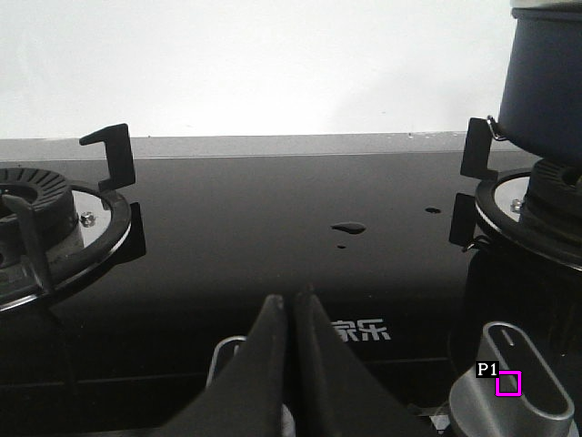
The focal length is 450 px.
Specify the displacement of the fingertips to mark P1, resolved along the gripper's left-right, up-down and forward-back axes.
Right by 7.3 centimeters, down by 3.8 centimeters and forward by 2.2 centimeters.
